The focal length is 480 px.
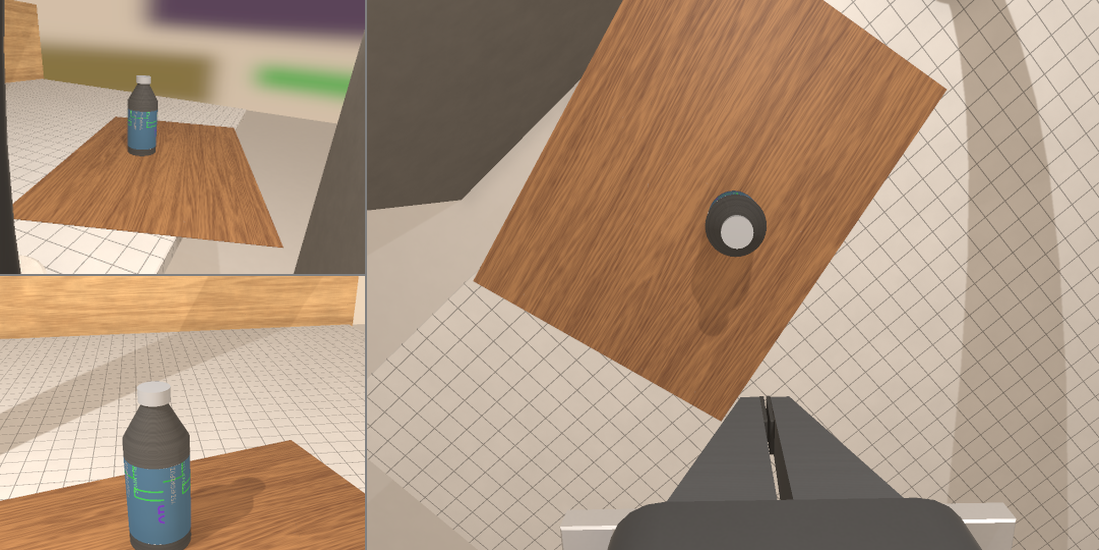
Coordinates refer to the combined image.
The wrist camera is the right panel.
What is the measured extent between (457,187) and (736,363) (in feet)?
3.57

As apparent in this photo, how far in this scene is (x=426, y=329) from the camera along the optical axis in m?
0.63

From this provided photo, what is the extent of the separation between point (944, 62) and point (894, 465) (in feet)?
1.75

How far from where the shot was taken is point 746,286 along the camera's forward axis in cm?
62.1

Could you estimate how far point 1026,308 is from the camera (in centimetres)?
63.6

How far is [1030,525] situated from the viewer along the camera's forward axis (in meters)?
0.71

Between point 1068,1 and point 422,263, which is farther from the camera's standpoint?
point 422,263

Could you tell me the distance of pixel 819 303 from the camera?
2.062 ft

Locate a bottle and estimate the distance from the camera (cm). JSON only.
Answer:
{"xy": [735, 224], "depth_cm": 43.9}

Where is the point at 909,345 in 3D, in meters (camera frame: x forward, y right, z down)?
(0.643, 0.236, 0.093)

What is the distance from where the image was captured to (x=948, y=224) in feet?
2.00

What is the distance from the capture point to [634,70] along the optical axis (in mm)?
563

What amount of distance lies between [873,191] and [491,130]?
3.339 ft

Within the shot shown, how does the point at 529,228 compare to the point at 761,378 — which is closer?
the point at 529,228

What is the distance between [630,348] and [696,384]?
10.0cm

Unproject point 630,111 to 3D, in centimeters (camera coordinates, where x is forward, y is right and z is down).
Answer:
(57.3, -12.2, -19.5)

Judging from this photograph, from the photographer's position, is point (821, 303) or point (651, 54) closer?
point (651, 54)

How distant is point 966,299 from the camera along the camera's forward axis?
631mm
